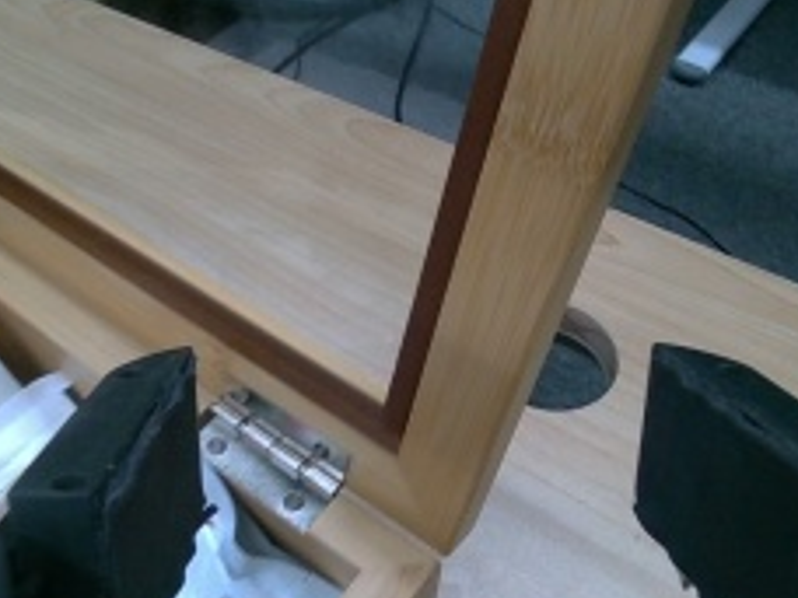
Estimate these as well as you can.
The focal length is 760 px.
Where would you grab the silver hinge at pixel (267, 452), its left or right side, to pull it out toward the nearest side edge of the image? left
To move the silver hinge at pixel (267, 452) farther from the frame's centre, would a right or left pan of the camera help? right
